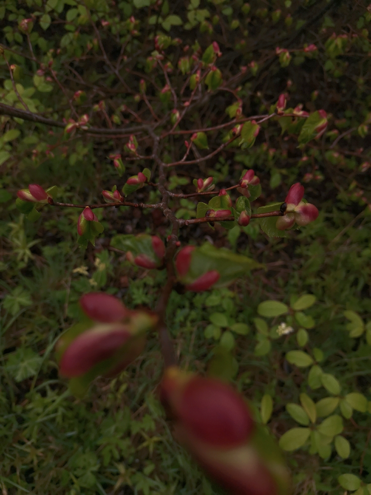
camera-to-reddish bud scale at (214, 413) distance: 0.067 m.
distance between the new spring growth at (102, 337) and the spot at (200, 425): 0.025 m.
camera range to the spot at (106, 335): 0.075 m.
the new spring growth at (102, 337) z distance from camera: 0.075 m.
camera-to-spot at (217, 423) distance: 0.066 m.
